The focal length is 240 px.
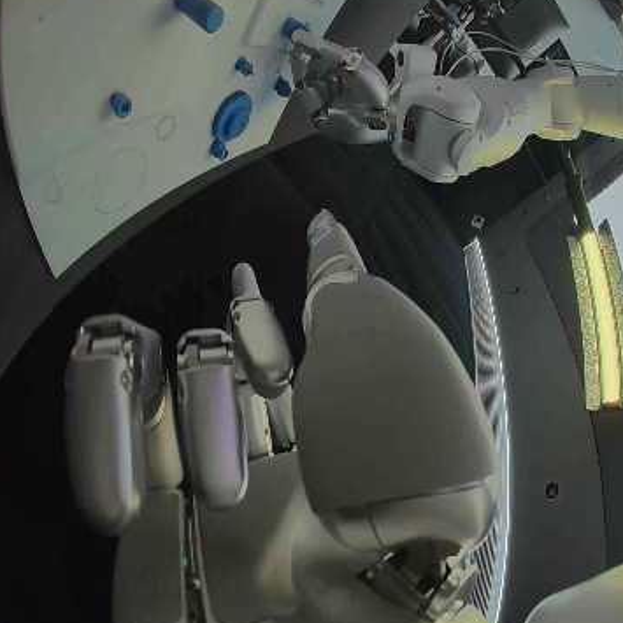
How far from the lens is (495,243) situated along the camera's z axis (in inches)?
76.96

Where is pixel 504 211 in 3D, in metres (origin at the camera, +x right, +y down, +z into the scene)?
(2.147, -0.896, 2.012)

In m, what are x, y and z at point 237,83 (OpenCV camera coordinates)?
(-0.088, -0.217, 0.223)

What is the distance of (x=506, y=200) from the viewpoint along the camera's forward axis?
195.6 cm

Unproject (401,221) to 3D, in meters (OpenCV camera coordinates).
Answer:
(0.589, -0.473, 1.444)

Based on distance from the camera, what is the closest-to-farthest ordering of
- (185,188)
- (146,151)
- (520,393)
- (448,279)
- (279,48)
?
1. (146,151)
2. (279,48)
3. (185,188)
4. (520,393)
5. (448,279)

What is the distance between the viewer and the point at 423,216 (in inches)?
72.59

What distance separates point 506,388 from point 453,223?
1732 mm

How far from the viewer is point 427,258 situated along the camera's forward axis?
1.523 metres

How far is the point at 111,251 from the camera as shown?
23.0 centimetres

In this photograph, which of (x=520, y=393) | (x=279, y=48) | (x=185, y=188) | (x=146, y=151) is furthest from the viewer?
(x=520, y=393)

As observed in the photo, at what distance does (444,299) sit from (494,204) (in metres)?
1.511

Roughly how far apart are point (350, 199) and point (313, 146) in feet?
0.940

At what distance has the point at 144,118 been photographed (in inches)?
5.99

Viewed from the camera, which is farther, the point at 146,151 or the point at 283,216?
the point at 283,216

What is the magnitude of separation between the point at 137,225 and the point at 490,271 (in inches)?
97.99

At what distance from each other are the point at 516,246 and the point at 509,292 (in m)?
0.489

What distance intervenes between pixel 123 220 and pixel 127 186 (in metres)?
0.039

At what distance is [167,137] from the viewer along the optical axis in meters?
0.194

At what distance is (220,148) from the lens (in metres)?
0.274

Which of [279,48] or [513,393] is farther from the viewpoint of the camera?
[513,393]

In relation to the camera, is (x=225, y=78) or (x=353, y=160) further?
(x=353, y=160)

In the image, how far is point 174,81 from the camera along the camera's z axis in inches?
5.87
